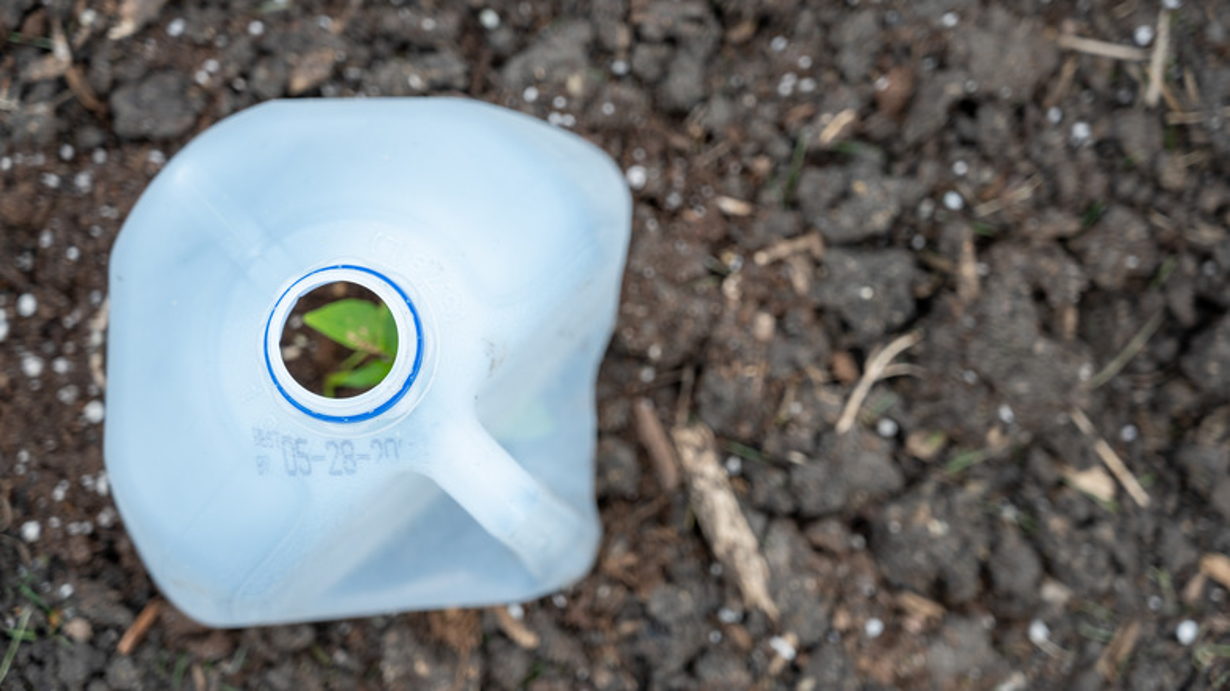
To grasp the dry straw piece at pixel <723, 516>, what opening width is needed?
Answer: 1.4 centimetres
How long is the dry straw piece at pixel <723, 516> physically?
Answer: 7.4 centimetres
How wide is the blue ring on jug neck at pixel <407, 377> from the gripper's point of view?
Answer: 4.0 centimetres
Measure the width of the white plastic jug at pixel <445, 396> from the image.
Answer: 16.1 centimetres
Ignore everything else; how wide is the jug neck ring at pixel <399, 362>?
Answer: 3.9 centimetres
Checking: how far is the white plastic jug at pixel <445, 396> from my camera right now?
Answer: 36.5 centimetres
